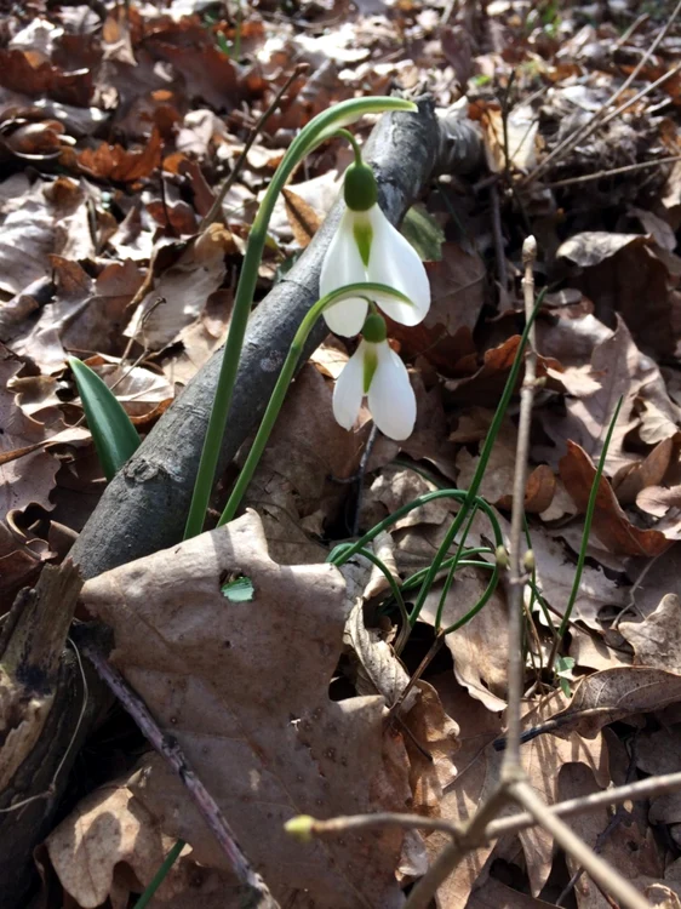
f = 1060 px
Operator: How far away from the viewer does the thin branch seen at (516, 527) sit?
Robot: 215 millimetres.
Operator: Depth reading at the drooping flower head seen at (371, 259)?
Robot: 258 millimetres.
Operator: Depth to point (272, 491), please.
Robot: 336 millimetres.
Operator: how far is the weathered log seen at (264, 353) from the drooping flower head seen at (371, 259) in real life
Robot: 78 millimetres.
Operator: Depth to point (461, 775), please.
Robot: 285 millimetres.
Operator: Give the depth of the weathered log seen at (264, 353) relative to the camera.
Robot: 327 millimetres.
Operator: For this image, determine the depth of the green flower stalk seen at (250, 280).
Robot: 245 millimetres.
